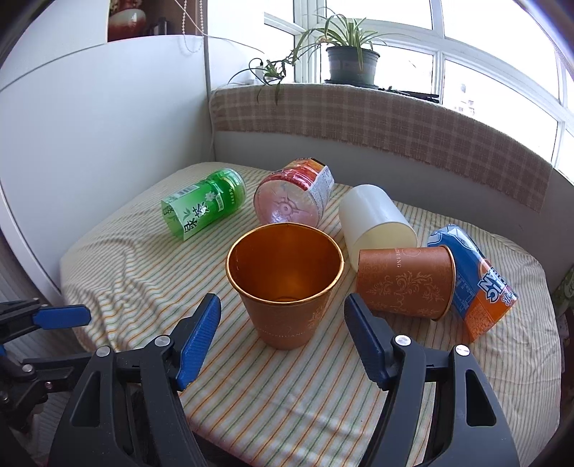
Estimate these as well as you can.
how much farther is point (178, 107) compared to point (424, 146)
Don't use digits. Eleven centimetres
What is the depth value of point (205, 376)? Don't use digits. Fourteen centimetres
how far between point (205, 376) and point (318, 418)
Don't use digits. Nine centimetres
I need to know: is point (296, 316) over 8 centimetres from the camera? Yes
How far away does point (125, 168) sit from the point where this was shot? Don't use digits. Forty-one centimetres
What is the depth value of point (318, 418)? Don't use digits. Twelve centimetres
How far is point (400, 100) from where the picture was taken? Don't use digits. Thirty-three centimetres
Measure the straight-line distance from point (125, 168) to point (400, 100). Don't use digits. Sixty-three centimetres
